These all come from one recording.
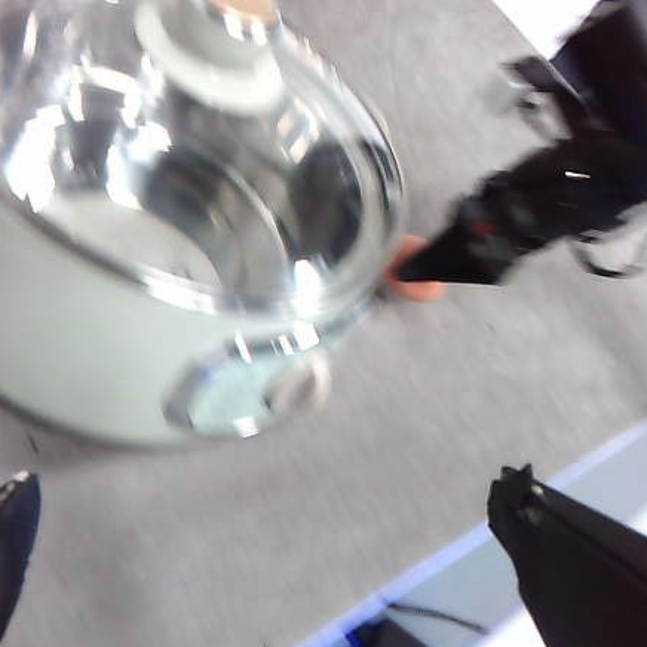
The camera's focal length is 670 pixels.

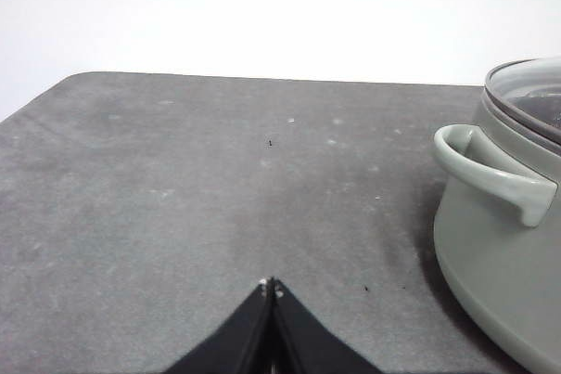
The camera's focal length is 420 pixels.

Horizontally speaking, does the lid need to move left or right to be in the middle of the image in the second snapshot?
left
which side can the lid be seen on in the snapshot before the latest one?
left
